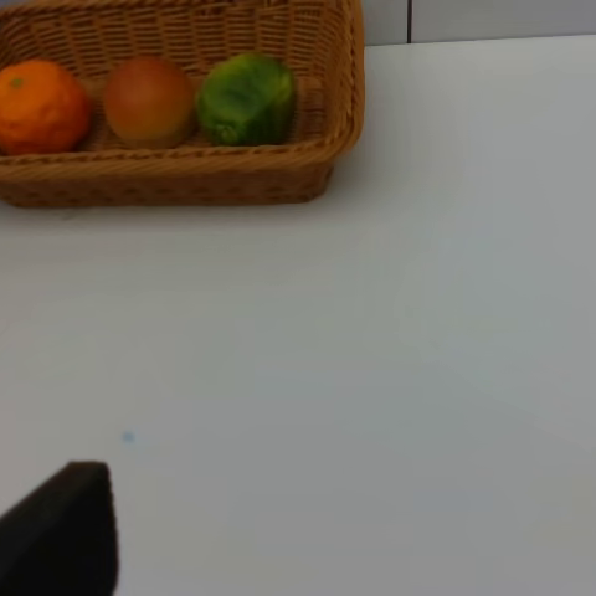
lateral correction for the tan basket at (162, 180):
left
camera depth of the tan basket at (162, 180) (cm):
48.6
